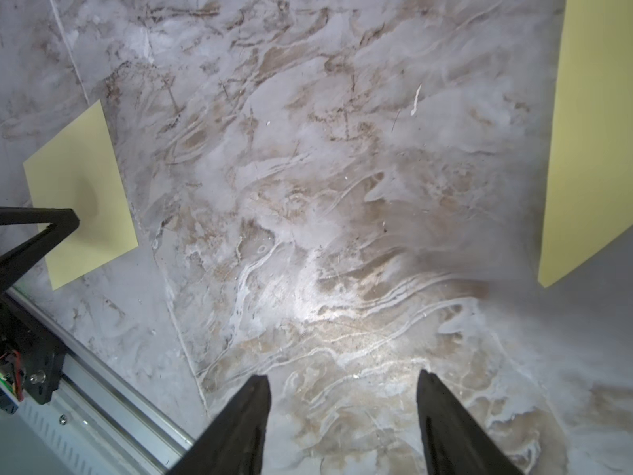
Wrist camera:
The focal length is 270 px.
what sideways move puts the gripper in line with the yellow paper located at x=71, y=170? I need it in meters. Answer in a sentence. The arm's lateral step to align the jaws with the yellow paper located at x=71, y=170 is 0.292 meters to the left.
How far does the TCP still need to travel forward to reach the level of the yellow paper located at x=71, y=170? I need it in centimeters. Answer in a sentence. The gripper's remaining advance to be level with the yellow paper located at x=71, y=170 is 21.6 centimeters.
